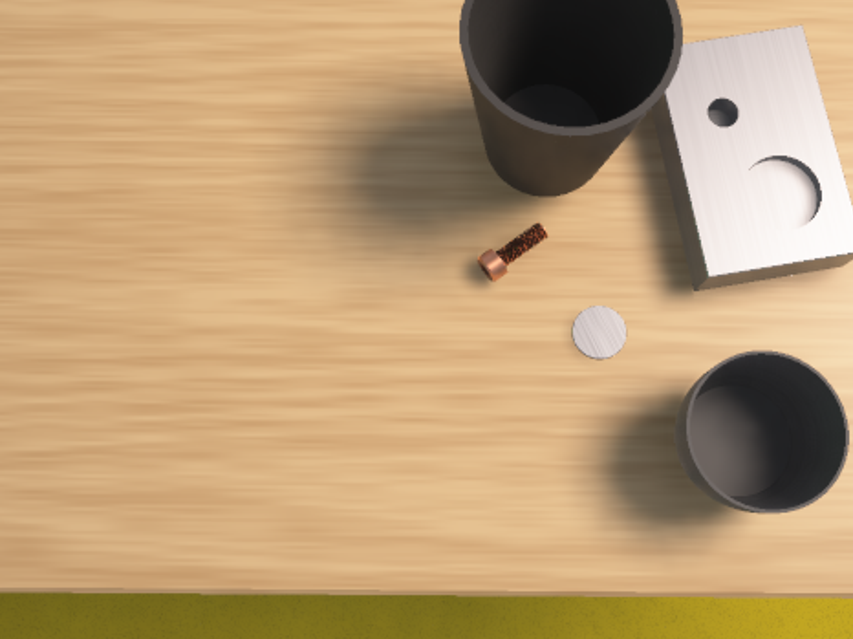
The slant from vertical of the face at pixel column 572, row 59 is 7°.
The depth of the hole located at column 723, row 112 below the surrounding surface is 1 cm.
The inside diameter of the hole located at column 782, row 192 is 3 cm.
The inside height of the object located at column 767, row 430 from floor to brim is 4 cm.
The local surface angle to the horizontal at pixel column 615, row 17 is 83°.
